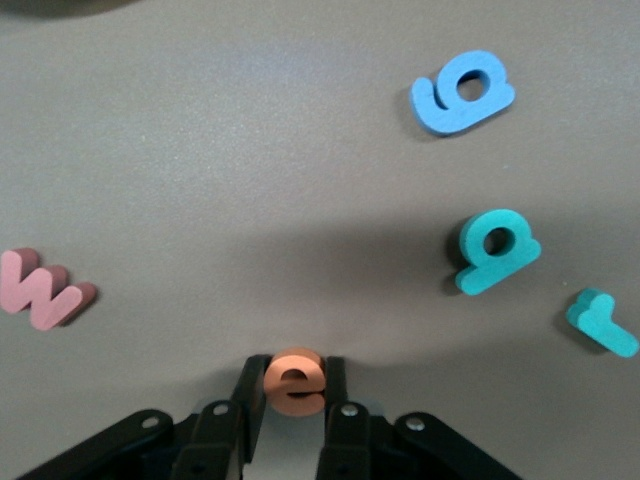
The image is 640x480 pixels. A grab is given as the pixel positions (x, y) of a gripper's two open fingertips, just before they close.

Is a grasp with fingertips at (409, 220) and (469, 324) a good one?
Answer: No

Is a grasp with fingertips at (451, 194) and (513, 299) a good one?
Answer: Yes

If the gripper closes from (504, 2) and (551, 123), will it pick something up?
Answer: No

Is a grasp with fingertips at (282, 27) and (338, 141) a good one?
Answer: No

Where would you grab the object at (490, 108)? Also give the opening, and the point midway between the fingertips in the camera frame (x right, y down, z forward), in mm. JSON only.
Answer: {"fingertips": [[429, 38], [478, 155]], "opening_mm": 46, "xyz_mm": [48, -53, 141]}

